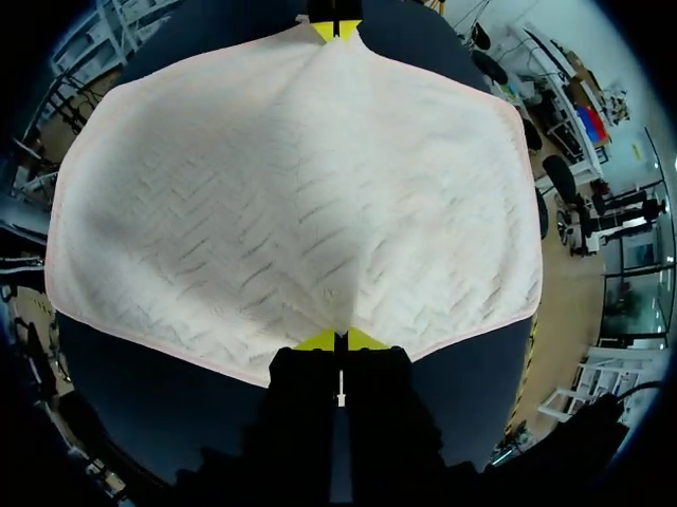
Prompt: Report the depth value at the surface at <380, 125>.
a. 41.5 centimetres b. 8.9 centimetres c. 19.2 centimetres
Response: c

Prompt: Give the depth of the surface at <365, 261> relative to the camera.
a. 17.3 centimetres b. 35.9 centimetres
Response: a

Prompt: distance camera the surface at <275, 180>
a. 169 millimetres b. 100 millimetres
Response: a

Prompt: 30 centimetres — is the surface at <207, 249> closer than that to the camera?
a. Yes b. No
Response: a

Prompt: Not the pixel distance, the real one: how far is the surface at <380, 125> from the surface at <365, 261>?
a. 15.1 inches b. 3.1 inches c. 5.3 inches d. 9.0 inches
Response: c

